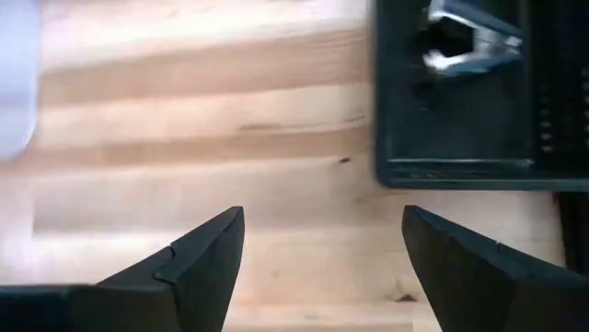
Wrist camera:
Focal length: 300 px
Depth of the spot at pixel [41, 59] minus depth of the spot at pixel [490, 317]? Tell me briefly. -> 147 mm more distance.
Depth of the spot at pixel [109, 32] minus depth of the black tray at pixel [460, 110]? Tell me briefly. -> 28 mm more distance.
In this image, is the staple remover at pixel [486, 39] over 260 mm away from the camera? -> No.
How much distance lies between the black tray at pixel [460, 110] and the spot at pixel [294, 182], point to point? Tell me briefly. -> 111 mm or so.
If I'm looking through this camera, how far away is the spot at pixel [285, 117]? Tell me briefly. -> Somewhere near 193 mm.
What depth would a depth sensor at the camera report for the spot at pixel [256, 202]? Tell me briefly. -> Estimated at 191 mm.
